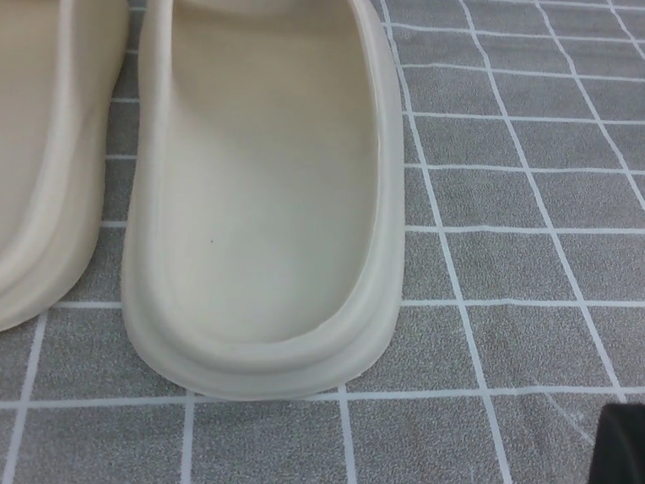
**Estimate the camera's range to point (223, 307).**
9.2 inches

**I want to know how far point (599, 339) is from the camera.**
10.6 inches

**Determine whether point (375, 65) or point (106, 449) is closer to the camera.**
point (106, 449)

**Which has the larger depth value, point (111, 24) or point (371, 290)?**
point (111, 24)

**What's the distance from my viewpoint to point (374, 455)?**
8.8 inches

